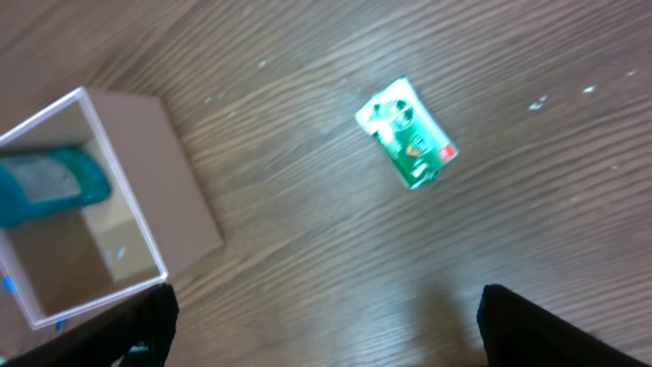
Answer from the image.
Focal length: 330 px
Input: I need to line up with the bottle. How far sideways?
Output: Left: 299 mm
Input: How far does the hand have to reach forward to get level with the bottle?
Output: 255 mm
